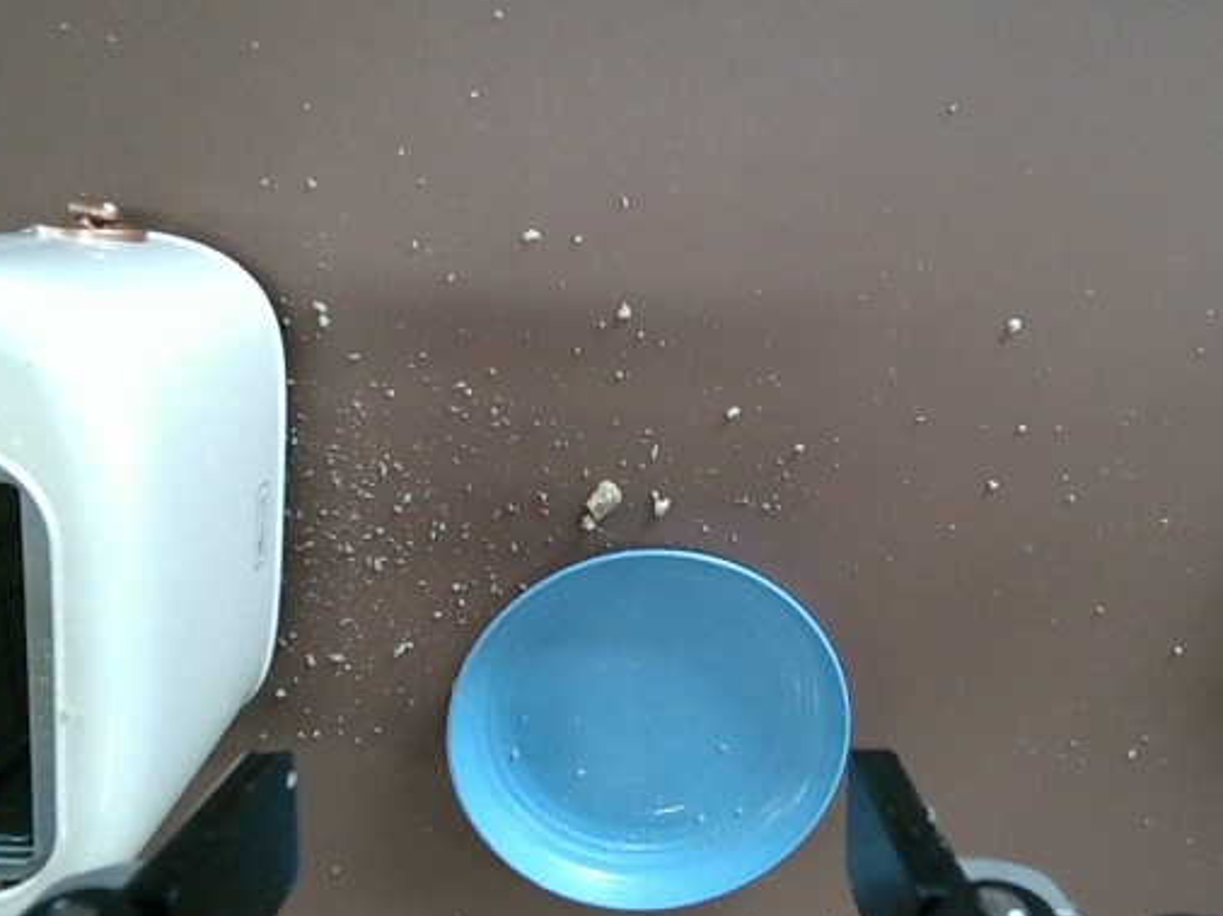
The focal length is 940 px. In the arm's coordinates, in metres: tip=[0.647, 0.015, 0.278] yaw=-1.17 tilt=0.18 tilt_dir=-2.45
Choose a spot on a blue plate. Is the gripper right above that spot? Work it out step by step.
Blue plate: pixel (651, 726)
Spot straight below the gripper: (578, 395)
Error right in the image ≈ 0.030 m
Error up in the image ≈ -0.171 m
Image right, in the arm's axes = (cos(yaw), sin(yaw)) = (cos(-1.17), sin(-1.17)) = (0.390, -0.921)
Image up, in the arm's axes = (-sin(yaw), cos(yaw)) = (0.921, 0.390)
Move = error right · image right + error up · image up = 0.030 · (0.390, -0.921) + (-0.171) · (0.921, 0.390) = (-0.146, -0.094) m
Target = tip + move = (0.647, 0.015) + (-0.146, -0.094) = (0.501, -0.079) m
Length of the move = √((-0.146)² + (-0.094)²) = 0.174 m
Lined up (within 0.02 m)? 0.174 ≥ 0.02, so no
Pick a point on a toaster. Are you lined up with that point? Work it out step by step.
Toaster: pixel (61, 552)
Spot straight below the gripper: (578, 395)
Error right in the image ≈ -0.150 m
Error up in the image ≈ -0.001 m
Image right, in the arm's axes = (cos(yaw), sin(yaw)) = (cos(-1.17), sin(-1.17)) = (0.390, -0.921)
Image up, in the arm's axes = (-sin(yaw), cos(yaw)) = (0.921, 0.390)
Move = error right · image right + error up · image up = -0.150 · (0.390, -0.921) + (-0.001) · (0.921, 0.390) = (-0.059, 0.138) m
Target = tip + move = (0.647, 0.015) + (-0.059, 0.138) = (0.588, 0.153) m
Length of the move = √((-0.059)² + 0.138²) = 0.150 m
Lined up (within 0.02 m)? 0.150 ≥ 0.02, so no
